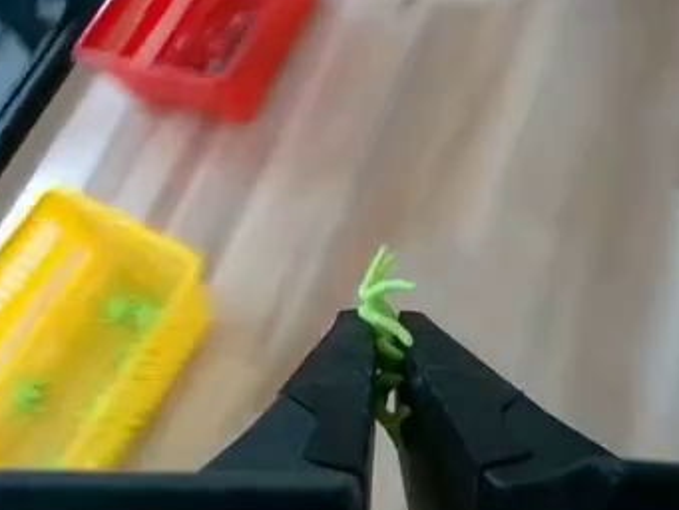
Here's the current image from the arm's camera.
the spot at pixel (504, 365) depth value (mm): 308
sensor-to-spot at pixel (548, 507) distance (mm): 49
farther one between the spot at pixel (678, 94) and the spot at pixel (130, 12): spot at pixel (130, 12)
farthest of the spot at pixel (602, 36) and the spot at pixel (576, 415): spot at pixel (602, 36)
distance from camera to the spot at pixel (401, 246) (mm): 348
Distance (the spot at pixel (548, 507), the spot at pixel (576, 415)) (mm): 263
